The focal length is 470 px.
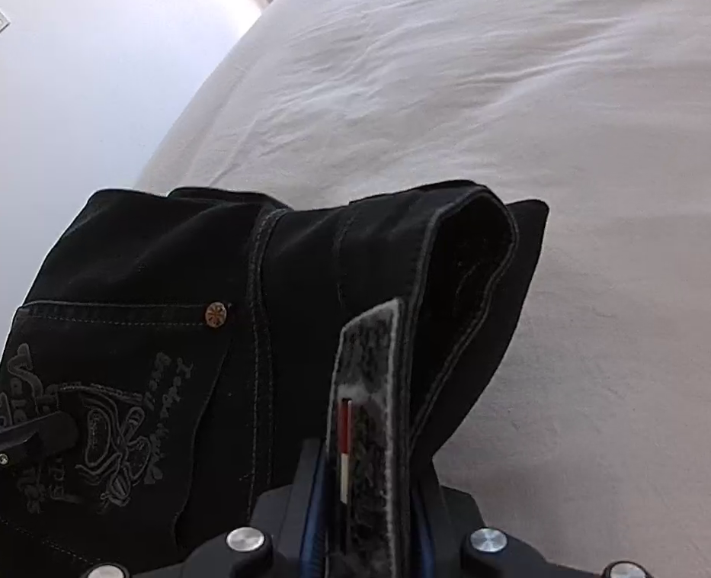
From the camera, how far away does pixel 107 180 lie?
1.25 metres

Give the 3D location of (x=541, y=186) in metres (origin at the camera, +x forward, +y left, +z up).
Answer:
(0.225, -0.095, 0.054)

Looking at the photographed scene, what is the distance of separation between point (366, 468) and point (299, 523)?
0.062 ft

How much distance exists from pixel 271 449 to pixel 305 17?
0.57 metres

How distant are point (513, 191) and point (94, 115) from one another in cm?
137.2

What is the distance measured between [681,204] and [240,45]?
61.5 cm

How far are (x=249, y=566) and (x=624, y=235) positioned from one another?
19.9 centimetres

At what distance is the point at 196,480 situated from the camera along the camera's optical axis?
16.5cm

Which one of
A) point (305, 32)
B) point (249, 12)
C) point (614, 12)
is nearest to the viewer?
point (614, 12)

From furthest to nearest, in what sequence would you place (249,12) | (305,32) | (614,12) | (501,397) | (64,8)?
(249,12) → (64,8) → (305,32) → (614,12) → (501,397)

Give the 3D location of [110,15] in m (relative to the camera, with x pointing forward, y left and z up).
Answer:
(1.194, 0.800, 0.913)

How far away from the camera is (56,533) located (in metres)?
0.18

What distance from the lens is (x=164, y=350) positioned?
0.19m

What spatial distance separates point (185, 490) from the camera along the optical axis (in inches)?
6.61

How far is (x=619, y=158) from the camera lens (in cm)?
21.3

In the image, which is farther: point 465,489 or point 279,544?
point 465,489

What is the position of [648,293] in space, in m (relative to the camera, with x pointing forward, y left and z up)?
(0.168, -0.122, 0.000)

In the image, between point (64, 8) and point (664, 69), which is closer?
point (664, 69)

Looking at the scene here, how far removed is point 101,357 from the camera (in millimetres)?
193

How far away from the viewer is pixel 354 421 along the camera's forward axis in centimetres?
10.0

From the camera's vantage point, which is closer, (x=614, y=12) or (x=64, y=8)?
(x=614, y=12)

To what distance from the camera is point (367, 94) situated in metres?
0.35

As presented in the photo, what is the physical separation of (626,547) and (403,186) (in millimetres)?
216
